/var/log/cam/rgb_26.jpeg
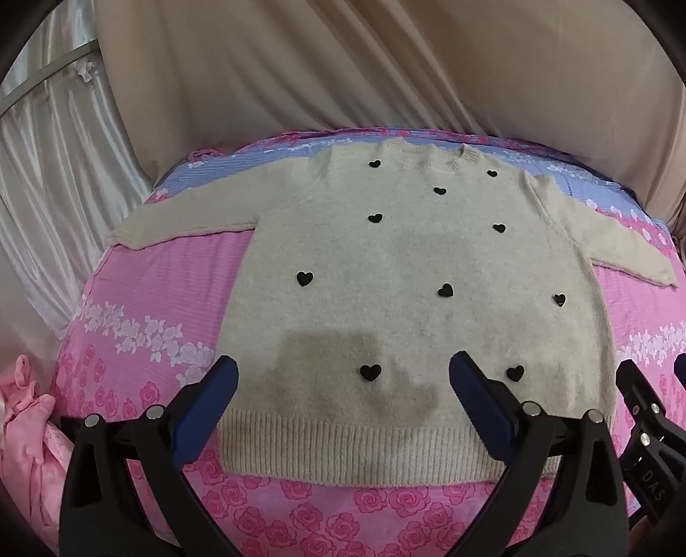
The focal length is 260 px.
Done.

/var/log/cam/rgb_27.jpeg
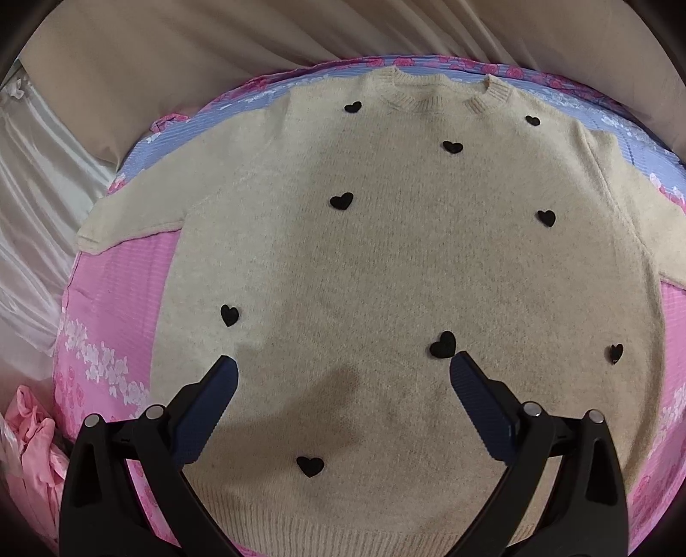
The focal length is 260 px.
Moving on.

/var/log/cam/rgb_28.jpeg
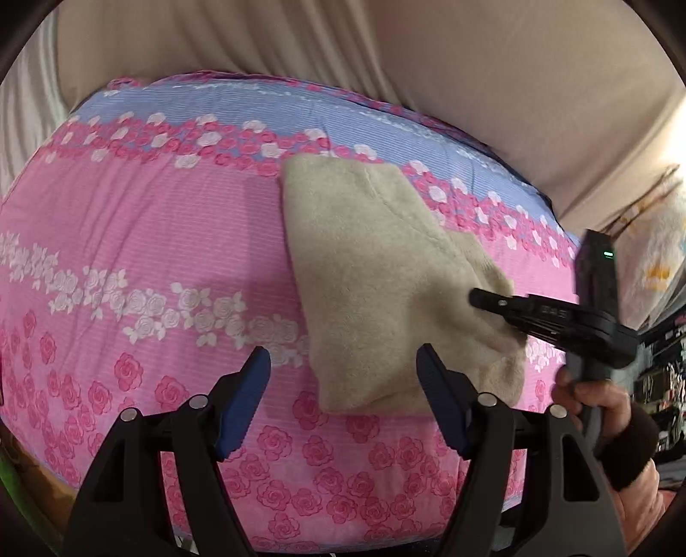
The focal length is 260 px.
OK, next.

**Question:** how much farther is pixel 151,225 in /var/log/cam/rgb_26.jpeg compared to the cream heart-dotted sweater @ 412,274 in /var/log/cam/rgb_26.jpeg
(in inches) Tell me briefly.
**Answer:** Depth difference is 4.9 inches.

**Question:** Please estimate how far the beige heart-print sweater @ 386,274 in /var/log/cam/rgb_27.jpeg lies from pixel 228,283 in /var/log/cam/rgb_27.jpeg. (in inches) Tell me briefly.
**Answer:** approx 5.1 inches

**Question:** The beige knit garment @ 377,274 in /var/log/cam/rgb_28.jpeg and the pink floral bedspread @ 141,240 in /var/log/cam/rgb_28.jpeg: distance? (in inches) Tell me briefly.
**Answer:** Around 10.7 inches.

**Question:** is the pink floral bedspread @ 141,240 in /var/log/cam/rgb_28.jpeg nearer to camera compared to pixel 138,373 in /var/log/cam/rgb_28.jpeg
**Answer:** No

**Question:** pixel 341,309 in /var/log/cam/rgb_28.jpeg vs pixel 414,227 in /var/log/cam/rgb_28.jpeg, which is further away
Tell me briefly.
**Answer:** Pixel 414,227 in /var/log/cam/rgb_28.jpeg, I'd say.

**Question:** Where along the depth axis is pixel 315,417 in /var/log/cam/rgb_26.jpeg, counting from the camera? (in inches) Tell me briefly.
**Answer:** Its depth is about 8.6 inches.

